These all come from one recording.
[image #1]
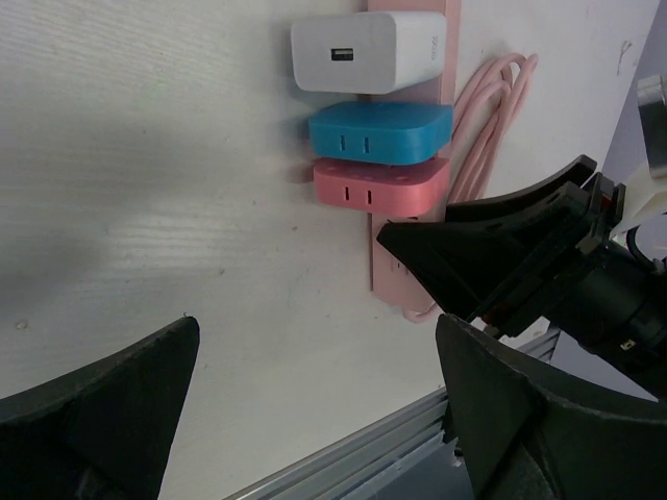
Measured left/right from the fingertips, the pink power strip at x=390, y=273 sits 4 centimeters right.
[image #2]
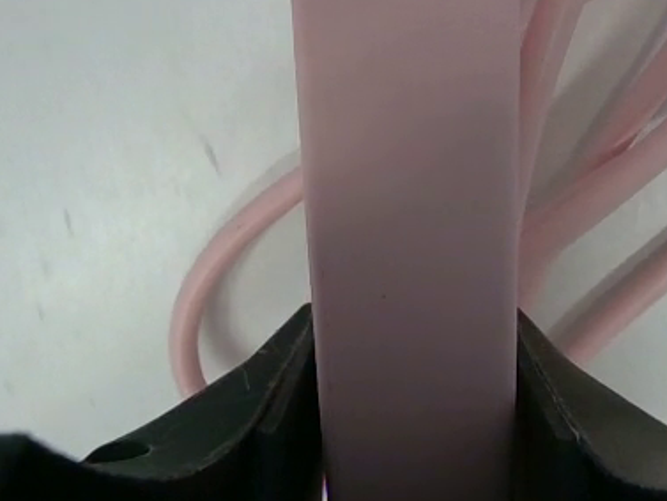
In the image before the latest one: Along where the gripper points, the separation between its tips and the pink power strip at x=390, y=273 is 10 centimeters.
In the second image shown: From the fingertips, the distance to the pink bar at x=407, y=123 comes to 8 centimeters.
